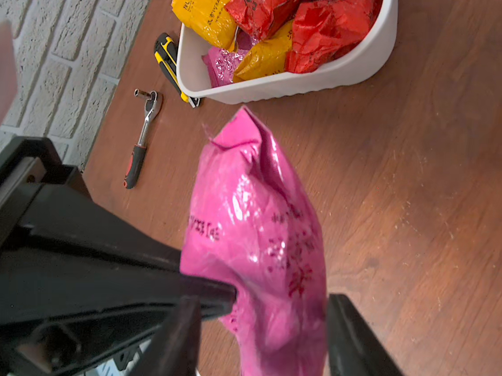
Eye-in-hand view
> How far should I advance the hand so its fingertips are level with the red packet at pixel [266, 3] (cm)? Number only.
21.2
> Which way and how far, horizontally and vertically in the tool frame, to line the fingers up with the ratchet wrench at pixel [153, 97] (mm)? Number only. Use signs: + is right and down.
-183, 63
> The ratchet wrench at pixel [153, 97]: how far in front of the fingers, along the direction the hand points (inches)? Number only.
15.5
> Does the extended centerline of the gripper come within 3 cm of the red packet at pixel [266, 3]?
no
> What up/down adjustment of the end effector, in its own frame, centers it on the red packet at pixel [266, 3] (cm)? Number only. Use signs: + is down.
-7.5
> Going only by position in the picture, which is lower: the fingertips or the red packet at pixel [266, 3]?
the fingertips
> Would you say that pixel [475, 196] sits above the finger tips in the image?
yes
